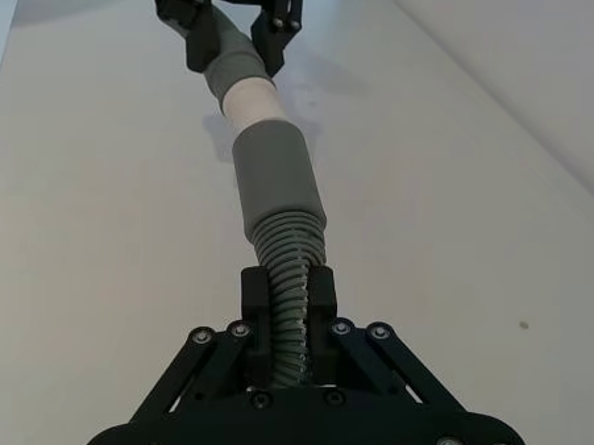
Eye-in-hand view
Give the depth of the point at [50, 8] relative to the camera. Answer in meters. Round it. 0.60m.
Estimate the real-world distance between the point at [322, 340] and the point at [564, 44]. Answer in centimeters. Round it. 52cm.
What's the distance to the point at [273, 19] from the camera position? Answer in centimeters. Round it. 29cm.
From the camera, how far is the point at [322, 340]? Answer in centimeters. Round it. 16cm.
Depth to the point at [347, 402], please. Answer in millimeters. 121mm.
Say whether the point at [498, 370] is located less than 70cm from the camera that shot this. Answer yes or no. Yes.
